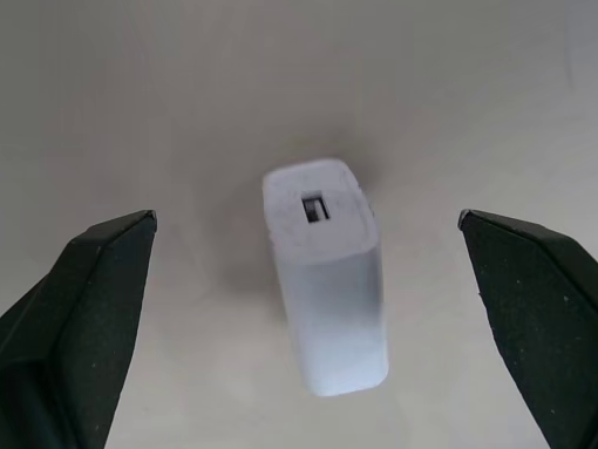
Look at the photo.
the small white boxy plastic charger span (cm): 5.6
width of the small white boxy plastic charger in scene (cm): 2.1
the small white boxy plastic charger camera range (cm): 10.3
